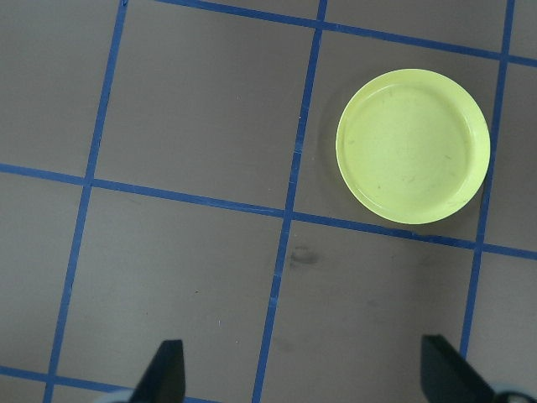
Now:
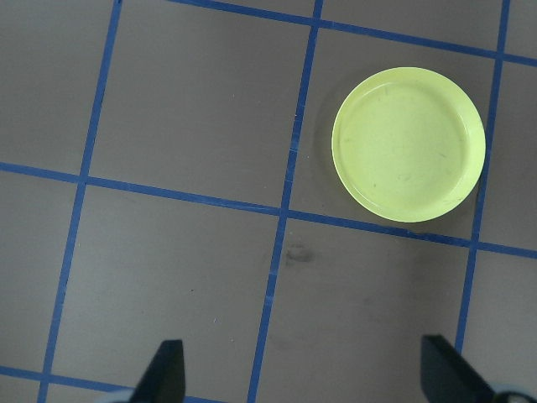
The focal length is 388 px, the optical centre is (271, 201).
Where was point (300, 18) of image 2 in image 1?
[305, 20]
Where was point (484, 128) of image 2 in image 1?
[489, 130]
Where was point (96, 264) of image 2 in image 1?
[101, 266]
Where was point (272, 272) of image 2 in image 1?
[276, 274]
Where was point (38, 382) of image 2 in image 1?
[44, 383]
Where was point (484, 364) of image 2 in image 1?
[489, 367]
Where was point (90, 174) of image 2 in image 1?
[95, 176]
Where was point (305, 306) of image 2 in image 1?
[310, 307]
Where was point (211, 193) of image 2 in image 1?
[215, 195]
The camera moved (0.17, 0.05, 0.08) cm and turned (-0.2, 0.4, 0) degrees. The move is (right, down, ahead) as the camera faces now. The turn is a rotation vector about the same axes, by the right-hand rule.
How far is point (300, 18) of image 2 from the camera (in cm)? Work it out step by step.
Same point in image 1: (305, 20)
Lens distortion: small
Corrected for the turn = (305, 20) rotated by (0.2, -0.4, 0) degrees = (302, 18)
Parallax in x = 302 − 300 = 2 px, too small to triangulate
Estimated depth ≈ 47.8 cm
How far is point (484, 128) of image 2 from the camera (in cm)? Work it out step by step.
Same point in image 1: (489, 130)
Lens distortion: small
Corrected for the turn = (489, 130) rotated by (0.2, -0.4, 0) degrees = (486, 129)
Parallax in x = 486 − 484 = 2 px, too small to triangulate
Estimated depth ≈ 48.0 cm
